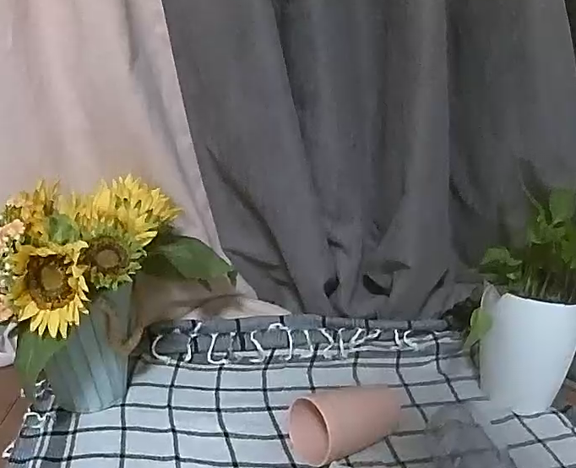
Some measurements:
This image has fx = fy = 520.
Judging by eye, the spot at pixel (570,416) is 0.565 m from the camera.
As the crow flies, the spot at pixel (329,322) to the spot at pixel (136,382) is 0.288 m.
The estimated distance from the spot at pixel (374,300) to the spot at pixel (108,300) is 0.381 m.
Of the spot at pixel (329,322) and the spot at pixel (293,56), the one farther from the camera is the spot at pixel (329,322).
distance from the spot at pixel (293,56) to the spot at pixel (228,174) is roughly 0.187 m
